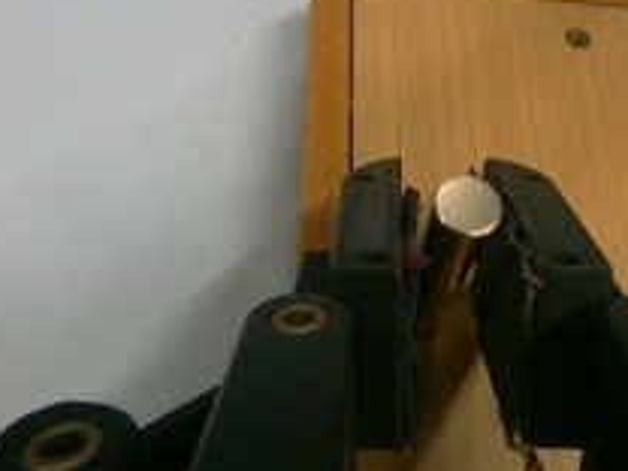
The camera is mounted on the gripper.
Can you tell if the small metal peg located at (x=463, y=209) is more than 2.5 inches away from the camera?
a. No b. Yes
b.

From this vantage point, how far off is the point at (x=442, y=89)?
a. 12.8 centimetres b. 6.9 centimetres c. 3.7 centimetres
a.

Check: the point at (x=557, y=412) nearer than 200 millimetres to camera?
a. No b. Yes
b.

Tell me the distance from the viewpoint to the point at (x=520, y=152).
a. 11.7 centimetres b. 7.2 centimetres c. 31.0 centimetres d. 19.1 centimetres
a.

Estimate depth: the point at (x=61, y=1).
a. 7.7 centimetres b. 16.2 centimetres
b.

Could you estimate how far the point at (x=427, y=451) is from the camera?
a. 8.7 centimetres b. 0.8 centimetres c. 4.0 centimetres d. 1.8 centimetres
a.

